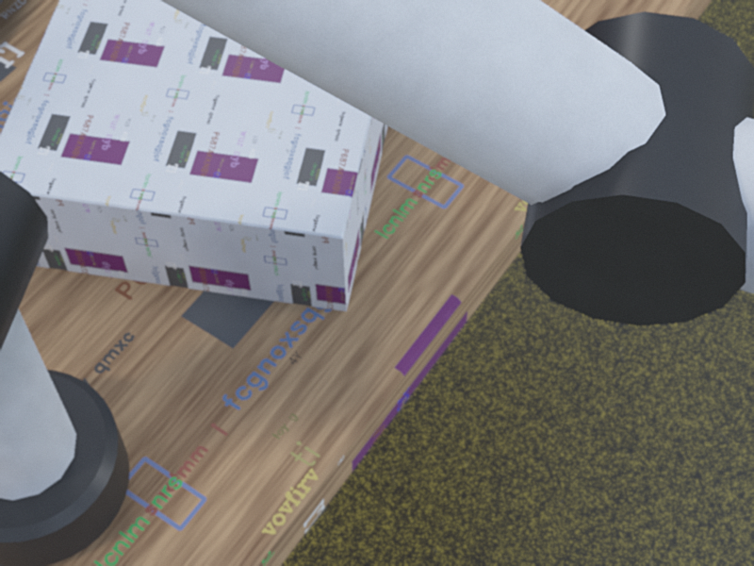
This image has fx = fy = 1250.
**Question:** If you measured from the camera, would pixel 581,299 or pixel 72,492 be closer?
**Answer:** pixel 581,299

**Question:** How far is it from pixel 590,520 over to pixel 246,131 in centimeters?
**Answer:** roughly 86.0 centimetres

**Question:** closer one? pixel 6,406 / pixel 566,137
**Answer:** pixel 566,137

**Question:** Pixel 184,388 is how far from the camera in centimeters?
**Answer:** roughly 54.4 centimetres

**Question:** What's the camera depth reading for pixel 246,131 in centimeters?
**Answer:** roughly 54.8 centimetres

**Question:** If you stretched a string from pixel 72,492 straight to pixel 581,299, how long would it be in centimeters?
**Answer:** roughly 23.6 centimetres

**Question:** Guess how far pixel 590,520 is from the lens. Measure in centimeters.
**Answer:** roughly 129.9 centimetres

